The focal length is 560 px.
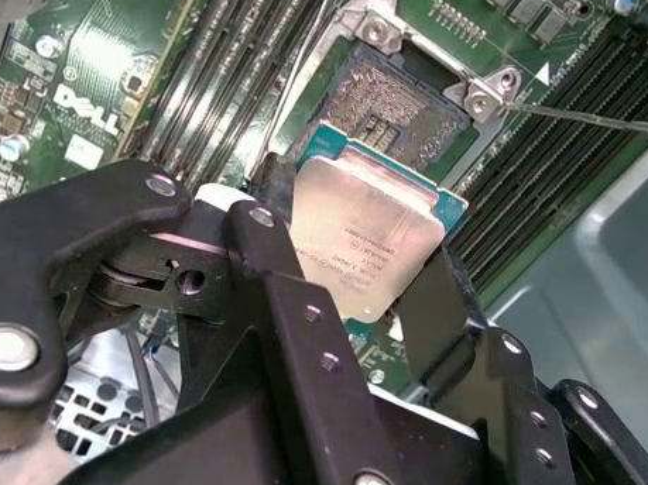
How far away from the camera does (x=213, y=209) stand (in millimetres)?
115

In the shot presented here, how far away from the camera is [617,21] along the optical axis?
19.7cm

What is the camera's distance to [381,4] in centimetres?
19.7

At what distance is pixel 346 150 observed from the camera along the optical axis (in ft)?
0.46

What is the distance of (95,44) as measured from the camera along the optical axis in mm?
206

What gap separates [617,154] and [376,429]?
19.5 cm

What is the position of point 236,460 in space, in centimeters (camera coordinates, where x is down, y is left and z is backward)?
(2.5, 1.0, -6.3)

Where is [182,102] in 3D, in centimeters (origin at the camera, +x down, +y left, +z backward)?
(-5.3, 5.3, -21.2)

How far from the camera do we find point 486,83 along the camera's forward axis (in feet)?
0.68

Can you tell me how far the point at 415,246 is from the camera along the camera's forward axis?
150 mm

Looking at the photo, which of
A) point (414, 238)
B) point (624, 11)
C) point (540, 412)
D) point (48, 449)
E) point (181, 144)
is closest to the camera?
point (48, 449)

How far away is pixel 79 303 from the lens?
95 mm

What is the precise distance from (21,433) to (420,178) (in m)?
0.11

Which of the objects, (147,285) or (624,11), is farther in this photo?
(624,11)

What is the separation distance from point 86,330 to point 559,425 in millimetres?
82

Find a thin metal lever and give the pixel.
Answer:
(590, 117)

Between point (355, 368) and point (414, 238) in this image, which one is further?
point (414, 238)

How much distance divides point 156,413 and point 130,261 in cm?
16.0
